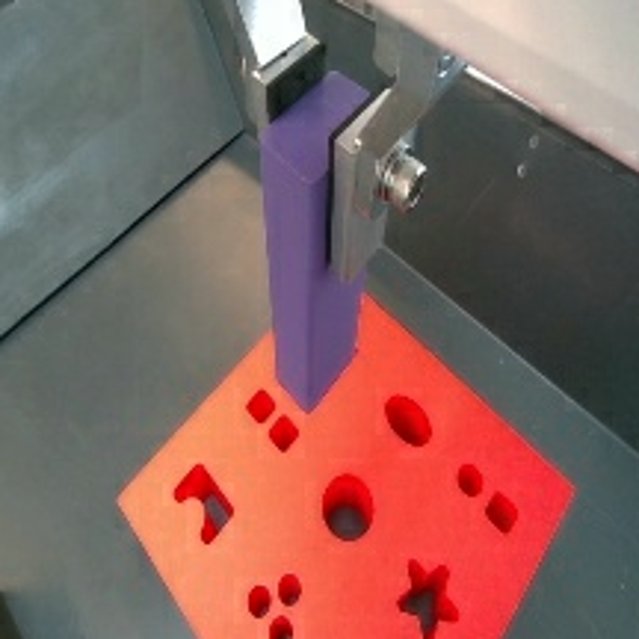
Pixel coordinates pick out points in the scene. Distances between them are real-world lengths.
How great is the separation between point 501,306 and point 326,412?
0.619 ft

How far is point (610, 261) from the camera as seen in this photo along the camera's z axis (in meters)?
0.358

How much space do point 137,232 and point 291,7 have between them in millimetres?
431

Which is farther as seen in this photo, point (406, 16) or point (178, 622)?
point (178, 622)

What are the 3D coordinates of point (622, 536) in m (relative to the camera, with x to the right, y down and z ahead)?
(0.232, 0.125, 0.364)

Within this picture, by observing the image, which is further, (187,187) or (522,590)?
(187,187)

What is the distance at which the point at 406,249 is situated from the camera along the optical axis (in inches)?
18.89

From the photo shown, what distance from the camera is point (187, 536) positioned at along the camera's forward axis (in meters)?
0.313

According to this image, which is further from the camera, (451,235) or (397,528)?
(451,235)

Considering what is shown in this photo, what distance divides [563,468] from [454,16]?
0.385 metres

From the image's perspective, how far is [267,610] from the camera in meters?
0.309

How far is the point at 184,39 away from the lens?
541 mm

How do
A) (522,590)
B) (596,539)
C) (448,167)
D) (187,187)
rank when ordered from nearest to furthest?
(522,590)
(596,539)
(448,167)
(187,187)

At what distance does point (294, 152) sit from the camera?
4.91 inches

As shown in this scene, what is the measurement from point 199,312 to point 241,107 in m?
0.225

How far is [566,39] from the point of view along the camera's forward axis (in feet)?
0.207

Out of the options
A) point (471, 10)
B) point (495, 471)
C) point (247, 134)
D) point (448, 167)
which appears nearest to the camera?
point (471, 10)

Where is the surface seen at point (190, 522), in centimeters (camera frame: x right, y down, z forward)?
(-9.0, 10.6, 31.8)

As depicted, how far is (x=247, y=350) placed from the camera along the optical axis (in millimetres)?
440

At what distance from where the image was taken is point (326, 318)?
0.166 metres

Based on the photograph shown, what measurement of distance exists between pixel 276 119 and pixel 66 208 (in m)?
0.429

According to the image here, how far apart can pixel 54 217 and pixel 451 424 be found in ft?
1.369

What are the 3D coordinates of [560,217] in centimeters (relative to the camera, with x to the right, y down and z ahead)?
(19.0, -6.1, 37.3)
